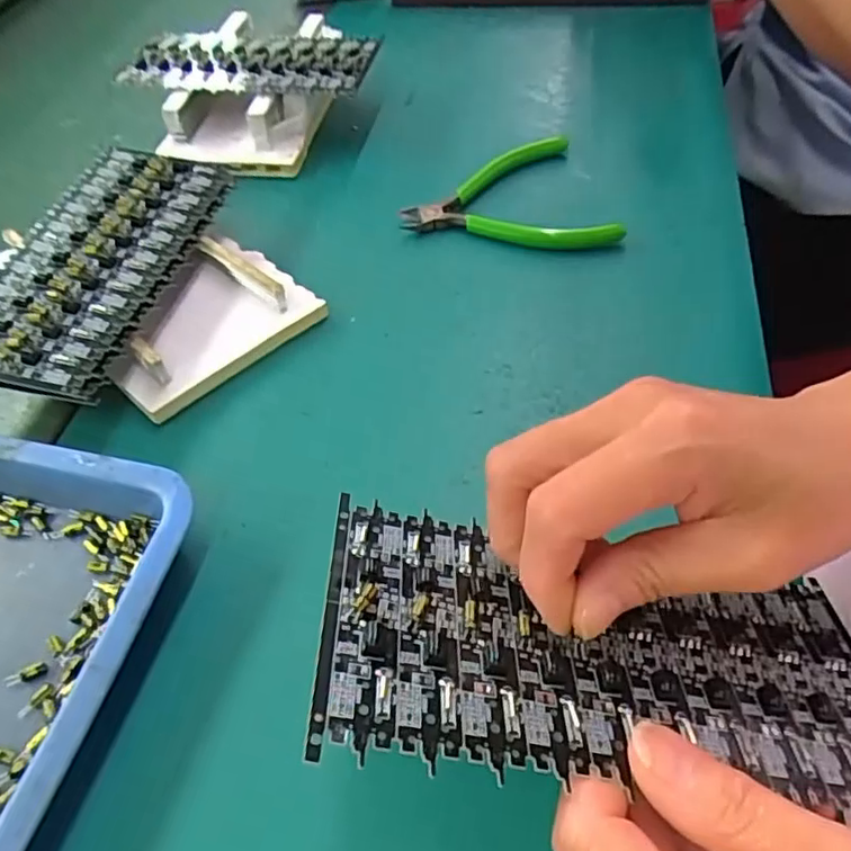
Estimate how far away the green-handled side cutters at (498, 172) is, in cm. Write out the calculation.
Edges: (401, 225), (623, 226)
True span: about 12.4 cm
Span in pixels = sqrt((623 - 401)^2 + (226 - 225)^2) = 222 px
Focal length: about 680 px
Distance from the camera = focal length * true span / span in pixels = 680 * 12.4 / 222 = 38.0 cm
